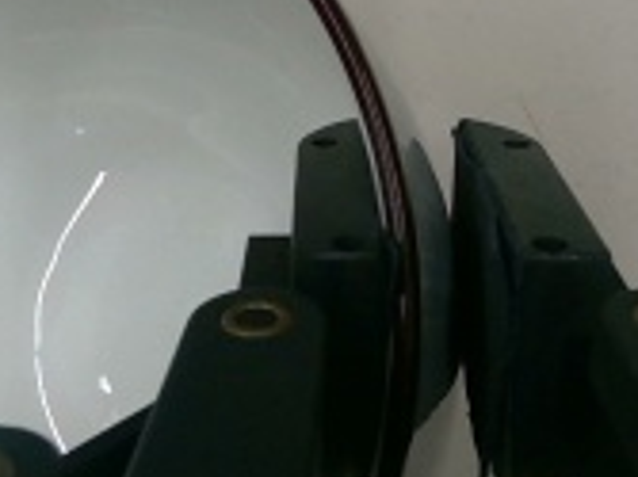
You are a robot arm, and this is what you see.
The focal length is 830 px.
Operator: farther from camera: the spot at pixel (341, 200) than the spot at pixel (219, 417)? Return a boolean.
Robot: True
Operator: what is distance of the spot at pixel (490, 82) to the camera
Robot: Roughly 0.159 meters.
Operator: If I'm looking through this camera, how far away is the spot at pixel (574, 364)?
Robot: Roughly 0.080 meters.
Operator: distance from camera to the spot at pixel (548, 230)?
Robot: Roughly 0.085 meters.
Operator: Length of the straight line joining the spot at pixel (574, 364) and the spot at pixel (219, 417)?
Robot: Roughly 0.036 meters.
